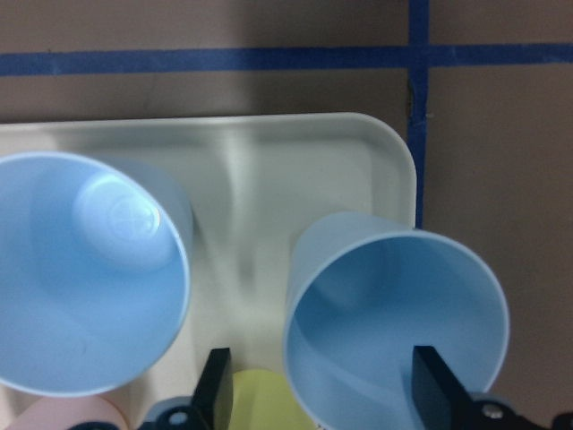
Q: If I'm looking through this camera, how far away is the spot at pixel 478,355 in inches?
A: 6
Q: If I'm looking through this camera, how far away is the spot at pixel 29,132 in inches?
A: 7
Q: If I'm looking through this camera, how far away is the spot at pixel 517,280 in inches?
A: 9
